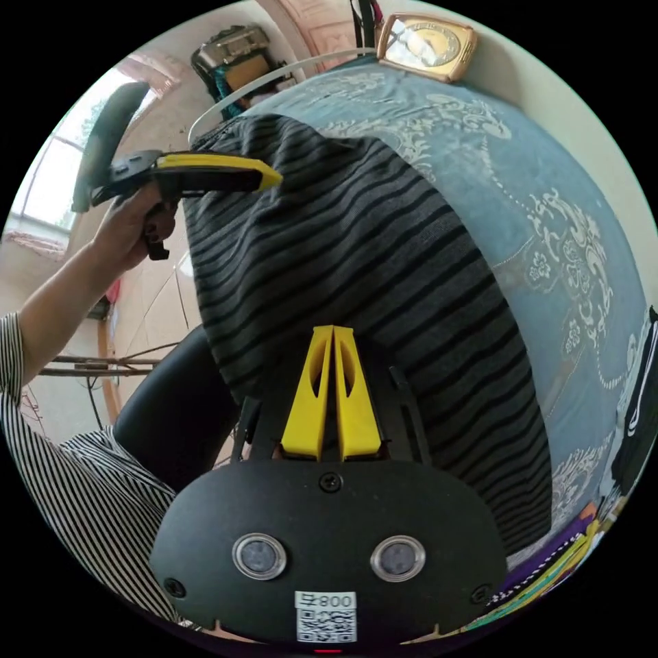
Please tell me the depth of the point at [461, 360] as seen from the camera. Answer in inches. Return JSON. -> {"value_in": 6.9}
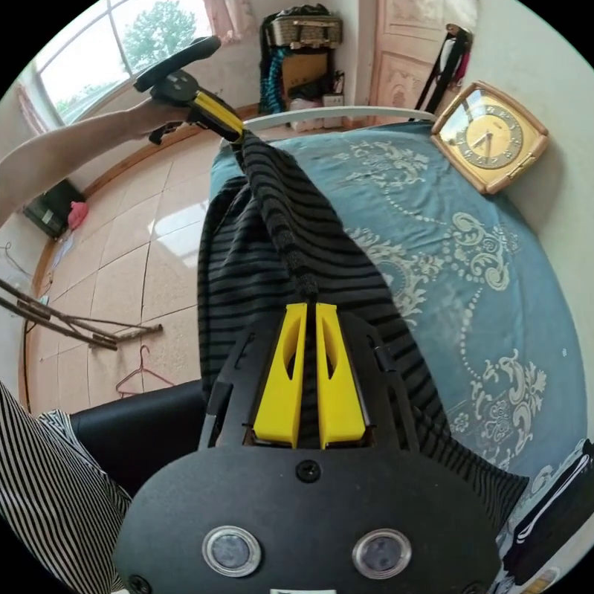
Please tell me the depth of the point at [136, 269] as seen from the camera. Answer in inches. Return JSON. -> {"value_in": 54.3}
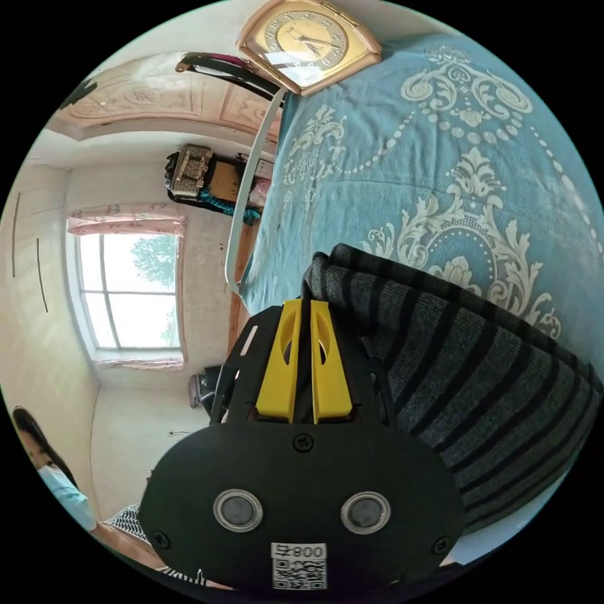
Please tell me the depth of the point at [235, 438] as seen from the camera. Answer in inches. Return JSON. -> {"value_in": 1.7}
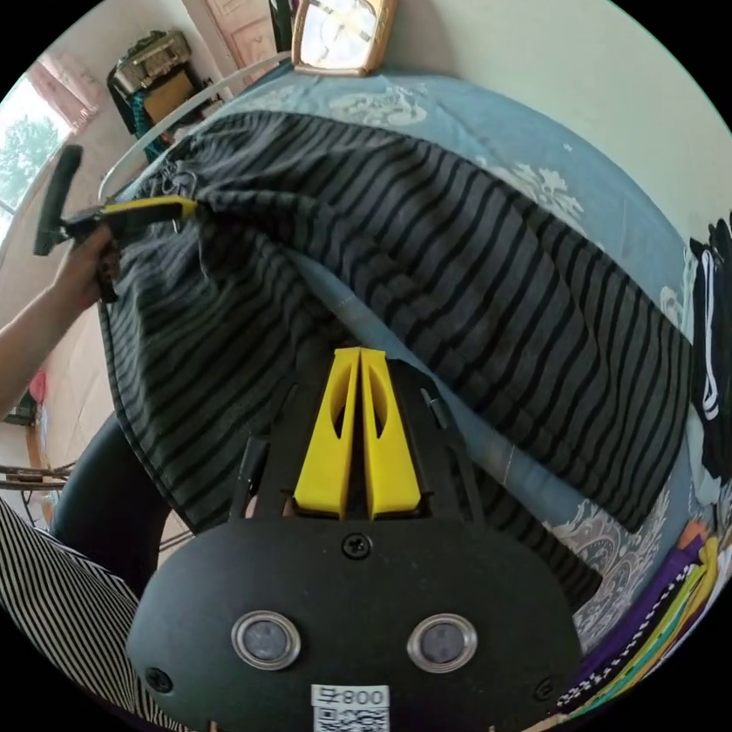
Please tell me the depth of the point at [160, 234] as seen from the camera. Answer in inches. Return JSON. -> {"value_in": 11.6}
